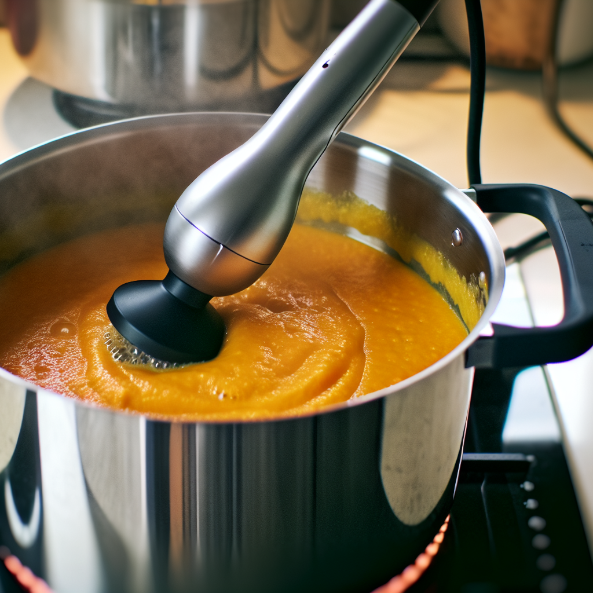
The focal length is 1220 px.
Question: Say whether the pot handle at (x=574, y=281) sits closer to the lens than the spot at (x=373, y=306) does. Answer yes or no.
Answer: Yes

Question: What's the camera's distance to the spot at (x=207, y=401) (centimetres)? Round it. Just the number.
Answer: 56

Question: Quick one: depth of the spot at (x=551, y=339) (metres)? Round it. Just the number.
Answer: 0.48

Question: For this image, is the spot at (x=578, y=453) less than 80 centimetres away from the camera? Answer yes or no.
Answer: Yes

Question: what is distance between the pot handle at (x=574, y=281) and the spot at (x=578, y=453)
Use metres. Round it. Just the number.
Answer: 0.14

